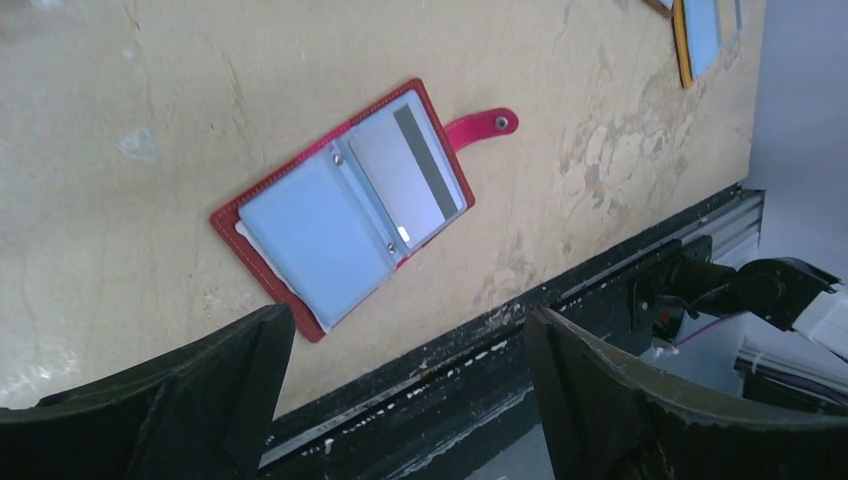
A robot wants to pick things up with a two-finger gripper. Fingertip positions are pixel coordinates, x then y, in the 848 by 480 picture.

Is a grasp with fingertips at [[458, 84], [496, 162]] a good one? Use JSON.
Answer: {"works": true}

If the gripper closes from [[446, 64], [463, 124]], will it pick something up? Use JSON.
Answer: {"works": false, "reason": "slips"}

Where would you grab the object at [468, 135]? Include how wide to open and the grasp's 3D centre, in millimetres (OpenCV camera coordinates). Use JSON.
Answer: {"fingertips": [[467, 98], [485, 152]], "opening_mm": 42, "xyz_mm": [35, -85, 318]}

